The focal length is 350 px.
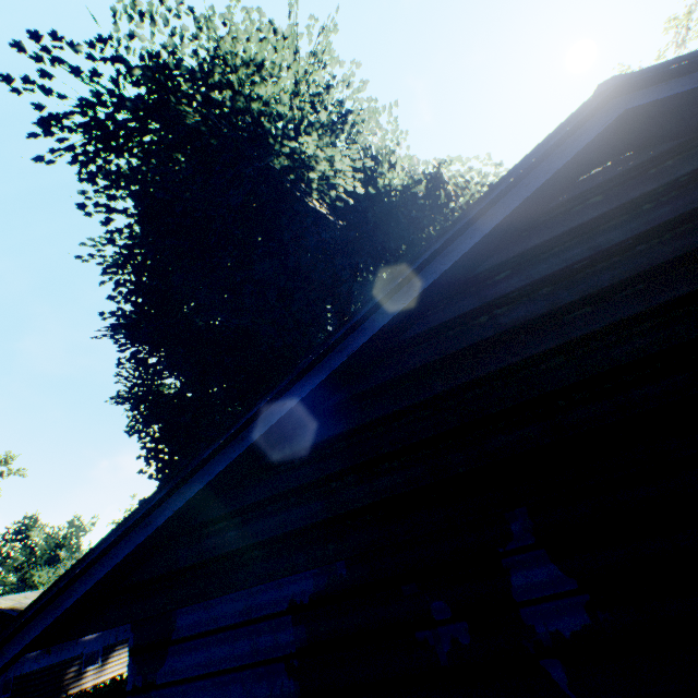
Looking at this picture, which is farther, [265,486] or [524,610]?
[265,486]

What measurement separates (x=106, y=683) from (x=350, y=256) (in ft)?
54.4

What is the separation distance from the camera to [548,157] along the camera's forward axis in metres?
2.43

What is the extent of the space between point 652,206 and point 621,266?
53 cm

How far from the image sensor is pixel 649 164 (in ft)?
8.68

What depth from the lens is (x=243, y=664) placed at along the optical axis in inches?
99.3

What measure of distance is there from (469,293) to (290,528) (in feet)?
7.77

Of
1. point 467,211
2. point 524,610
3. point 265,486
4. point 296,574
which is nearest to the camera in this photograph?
point 524,610

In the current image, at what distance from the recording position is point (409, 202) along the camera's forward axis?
13.6 meters

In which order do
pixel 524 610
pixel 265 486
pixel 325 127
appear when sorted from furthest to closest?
pixel 325 127 → pixel 265 486 → pixel 524 610

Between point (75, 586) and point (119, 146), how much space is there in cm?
1348

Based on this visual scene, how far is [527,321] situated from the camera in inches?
102

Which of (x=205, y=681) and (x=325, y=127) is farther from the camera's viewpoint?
(x=325, y=127)

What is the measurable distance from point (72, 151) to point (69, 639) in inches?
487

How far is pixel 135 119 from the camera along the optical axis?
851 cm

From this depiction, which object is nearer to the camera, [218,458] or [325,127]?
[218,458]

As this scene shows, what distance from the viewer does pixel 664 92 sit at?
2254mm

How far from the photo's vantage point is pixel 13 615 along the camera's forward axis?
19.6 metres

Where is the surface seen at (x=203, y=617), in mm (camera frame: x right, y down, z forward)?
(-1161, 2144, 2783)

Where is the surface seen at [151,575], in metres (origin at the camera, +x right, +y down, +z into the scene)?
(-1.78, 2.04, 3.14)

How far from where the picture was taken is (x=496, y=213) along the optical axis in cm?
244

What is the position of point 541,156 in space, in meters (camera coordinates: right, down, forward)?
(1.32, -1.32, 2.38)

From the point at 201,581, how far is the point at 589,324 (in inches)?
142
